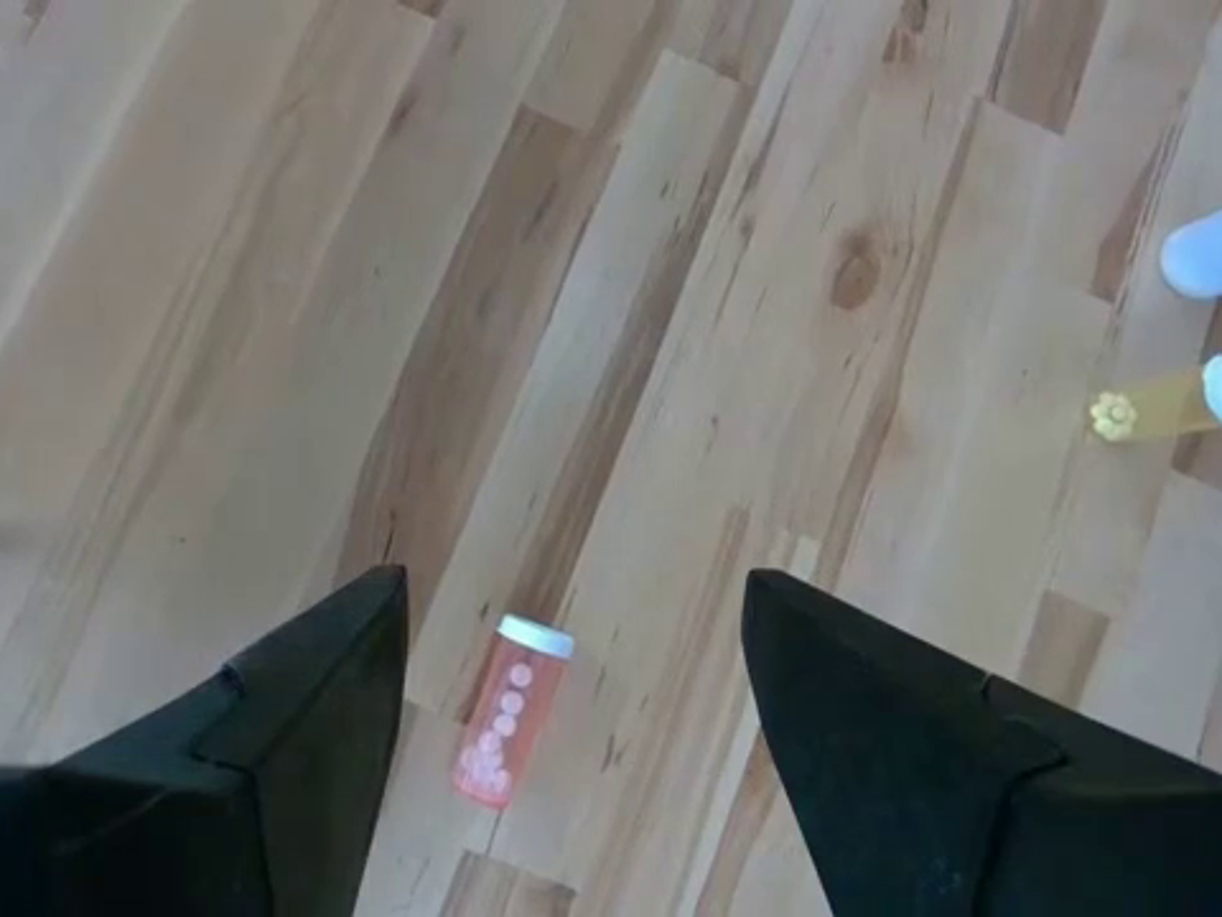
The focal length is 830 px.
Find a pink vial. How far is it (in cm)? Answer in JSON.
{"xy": [530, 650], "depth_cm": 30.1}
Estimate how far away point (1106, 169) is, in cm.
36.0
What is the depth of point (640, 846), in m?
0.303
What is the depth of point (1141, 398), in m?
0.332
